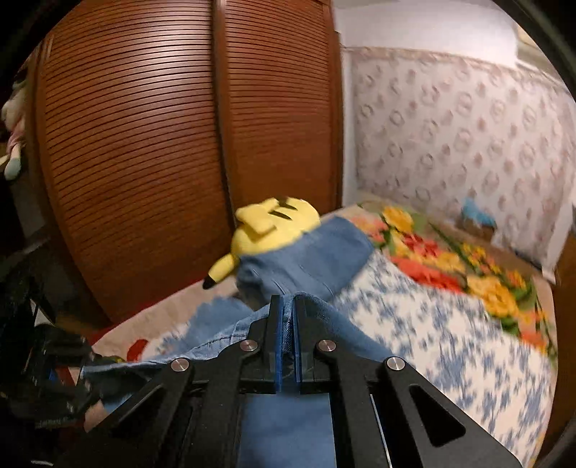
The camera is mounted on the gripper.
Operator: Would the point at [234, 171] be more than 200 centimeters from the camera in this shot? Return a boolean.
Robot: false
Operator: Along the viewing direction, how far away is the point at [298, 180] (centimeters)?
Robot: Depth: 111.9 centimeters.
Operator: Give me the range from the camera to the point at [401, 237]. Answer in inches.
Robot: 44.1 inches or so.
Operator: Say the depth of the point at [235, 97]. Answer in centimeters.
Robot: About 70.3 centimeters.
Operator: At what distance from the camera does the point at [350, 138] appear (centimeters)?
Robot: The depth is 211.0 centimeters.
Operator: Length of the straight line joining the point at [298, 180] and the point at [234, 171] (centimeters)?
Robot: They're about 39.0 centimeters apart.
